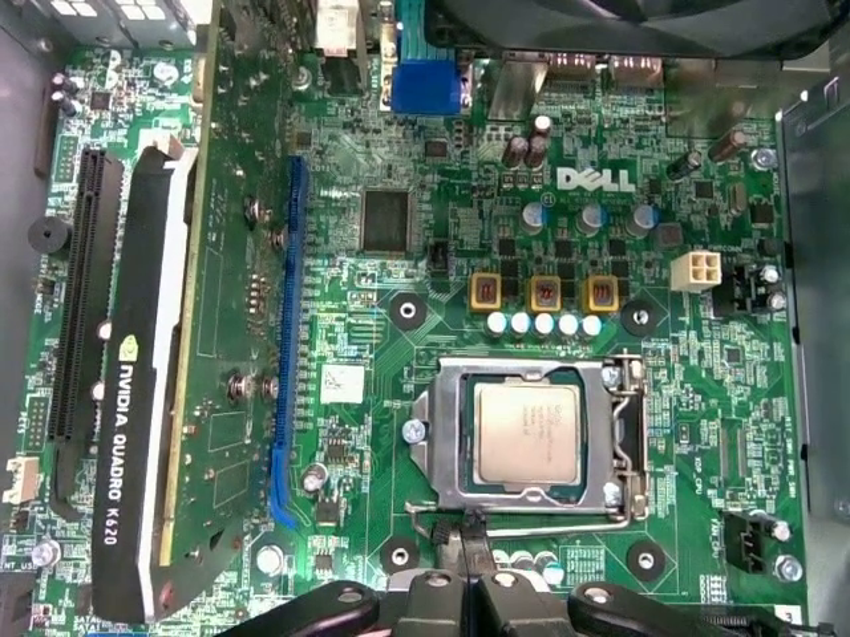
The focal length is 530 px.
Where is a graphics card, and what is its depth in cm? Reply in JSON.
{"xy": [146, 398], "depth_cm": 9.4}
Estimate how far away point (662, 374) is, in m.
0.168
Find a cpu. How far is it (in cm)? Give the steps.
Location: (526, 434)
Endpoints: (476, 433), (581, 435)
Size in pixels = sqrt((581 - 476)^2 + (435 - 433)^2) = 105 px
Physical size ≈ 3.2 cm
Distance from the camera = focal length * physical size / size in pixels = 530 * 3.2 / 105 = 16.2 cm
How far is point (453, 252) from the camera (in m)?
0.172
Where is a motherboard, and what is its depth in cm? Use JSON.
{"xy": [399, 161], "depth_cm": 17.6}
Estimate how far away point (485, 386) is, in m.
0.161
